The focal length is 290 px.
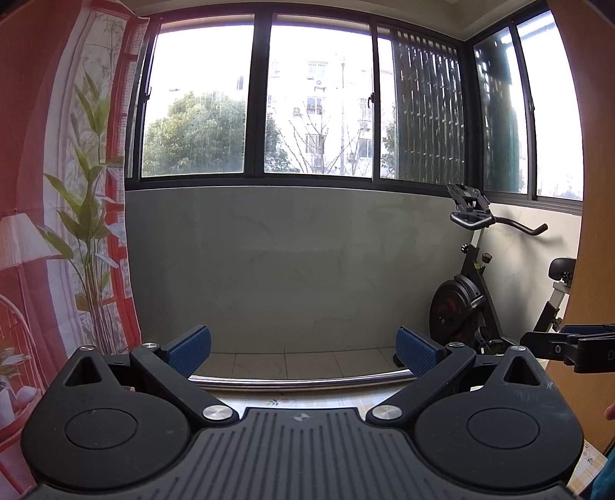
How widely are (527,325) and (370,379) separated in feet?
3.605

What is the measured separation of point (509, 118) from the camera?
4.451 ft

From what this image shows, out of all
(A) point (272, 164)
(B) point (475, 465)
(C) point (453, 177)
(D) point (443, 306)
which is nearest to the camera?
(B) point (475, 465)

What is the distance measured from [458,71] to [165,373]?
8.149ft

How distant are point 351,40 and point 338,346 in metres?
2.050

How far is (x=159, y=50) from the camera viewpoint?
141.4 centimetres

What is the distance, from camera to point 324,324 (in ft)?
5.620

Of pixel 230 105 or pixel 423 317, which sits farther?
pixel 423 317

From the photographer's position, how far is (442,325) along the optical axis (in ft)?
4.877

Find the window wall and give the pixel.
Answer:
(285, 265)

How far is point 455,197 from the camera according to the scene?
1305mm

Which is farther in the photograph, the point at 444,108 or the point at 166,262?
the point at 444,108

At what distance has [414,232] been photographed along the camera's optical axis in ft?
5.411

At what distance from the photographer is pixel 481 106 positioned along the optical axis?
159.2 centimetres

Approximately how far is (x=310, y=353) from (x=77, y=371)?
5.758ft

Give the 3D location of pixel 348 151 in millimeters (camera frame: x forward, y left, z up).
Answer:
(1680, -288, 670)

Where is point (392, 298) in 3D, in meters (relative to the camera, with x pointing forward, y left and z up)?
(1.715, -0.560, -0.239)

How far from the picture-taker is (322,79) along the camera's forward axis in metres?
1.564
